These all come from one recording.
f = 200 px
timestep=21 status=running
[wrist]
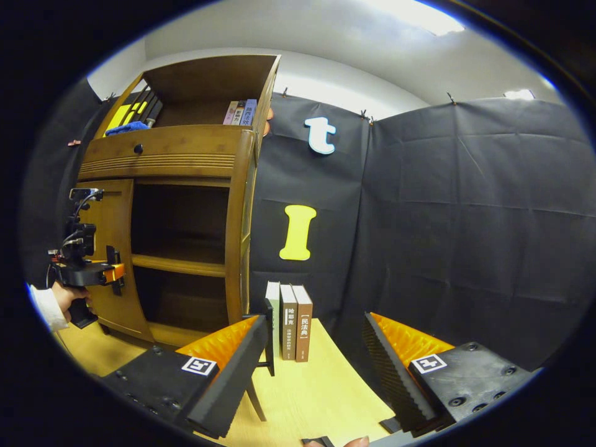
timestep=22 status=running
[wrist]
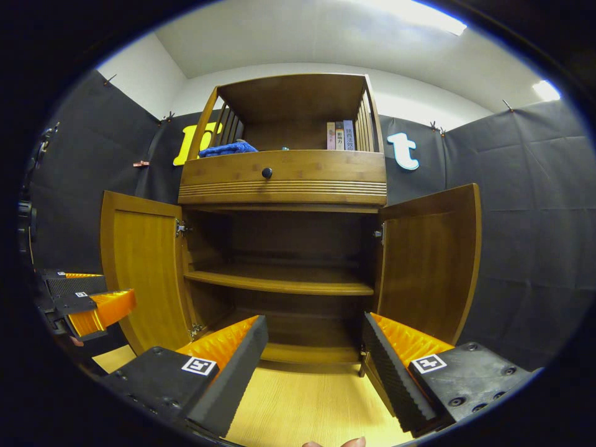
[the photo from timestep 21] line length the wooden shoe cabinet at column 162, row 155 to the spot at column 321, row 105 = 1080mm
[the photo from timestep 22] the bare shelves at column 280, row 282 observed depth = 540mm
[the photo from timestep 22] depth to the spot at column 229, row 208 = 486mm
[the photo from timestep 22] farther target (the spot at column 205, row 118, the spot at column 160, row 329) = The spot at column 205, row 118
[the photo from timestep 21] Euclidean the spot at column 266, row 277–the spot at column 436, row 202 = 951mm
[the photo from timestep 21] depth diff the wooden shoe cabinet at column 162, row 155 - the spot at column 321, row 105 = -704mm
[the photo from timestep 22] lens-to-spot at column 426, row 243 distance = 260mm
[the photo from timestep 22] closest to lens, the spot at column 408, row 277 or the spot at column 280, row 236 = The spot at column 408, row 277
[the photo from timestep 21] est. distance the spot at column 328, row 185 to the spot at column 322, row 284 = 659mm
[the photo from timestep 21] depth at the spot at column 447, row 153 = 665mm
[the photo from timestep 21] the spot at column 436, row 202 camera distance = 715mm
